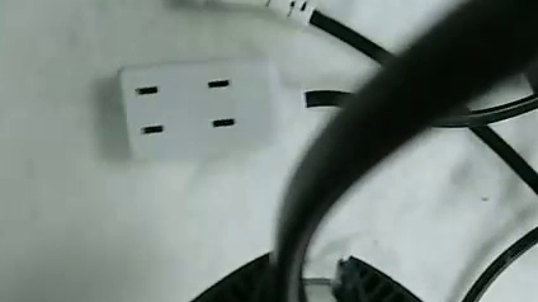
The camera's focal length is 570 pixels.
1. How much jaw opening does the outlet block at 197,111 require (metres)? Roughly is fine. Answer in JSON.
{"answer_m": 0.03}
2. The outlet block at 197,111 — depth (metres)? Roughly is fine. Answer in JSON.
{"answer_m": 0.19}
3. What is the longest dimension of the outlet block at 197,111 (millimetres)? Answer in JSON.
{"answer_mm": 49}
